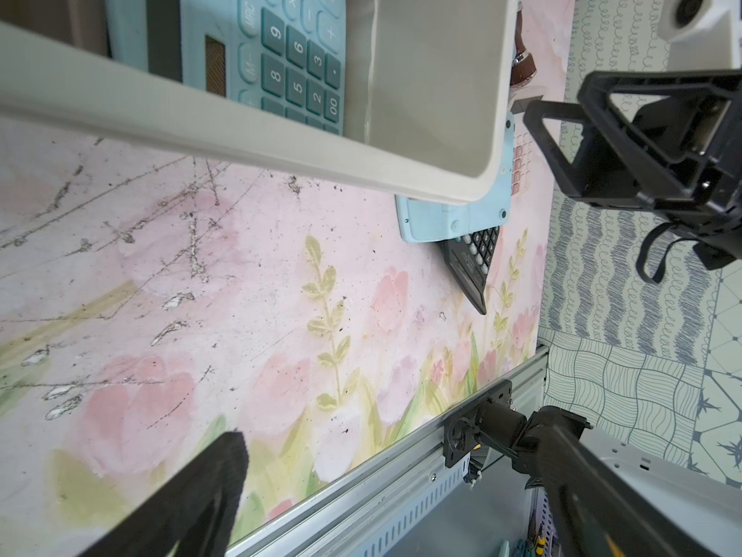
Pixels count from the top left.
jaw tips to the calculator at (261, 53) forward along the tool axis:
5.6 inches.
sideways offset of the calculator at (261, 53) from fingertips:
Left: 2.9 inches.
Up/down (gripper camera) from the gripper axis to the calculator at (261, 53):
Up.
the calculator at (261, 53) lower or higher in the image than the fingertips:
Higher.
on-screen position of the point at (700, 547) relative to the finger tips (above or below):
Below.
